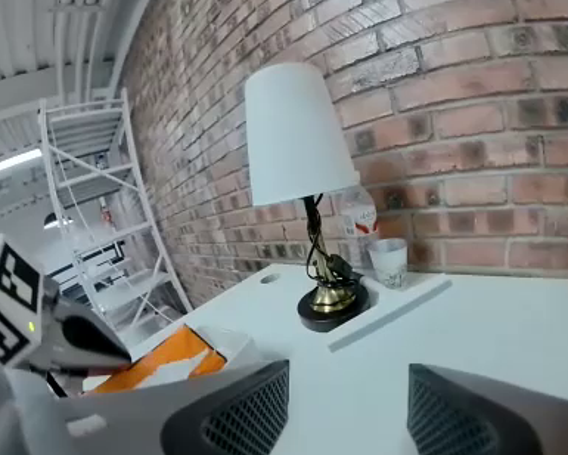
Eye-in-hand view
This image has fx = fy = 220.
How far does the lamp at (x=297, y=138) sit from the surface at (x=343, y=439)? 32.7 cm
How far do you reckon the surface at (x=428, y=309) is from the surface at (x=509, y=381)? 16.7 cm
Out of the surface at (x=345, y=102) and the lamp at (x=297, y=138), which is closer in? the lamp at (x=297, y=138)
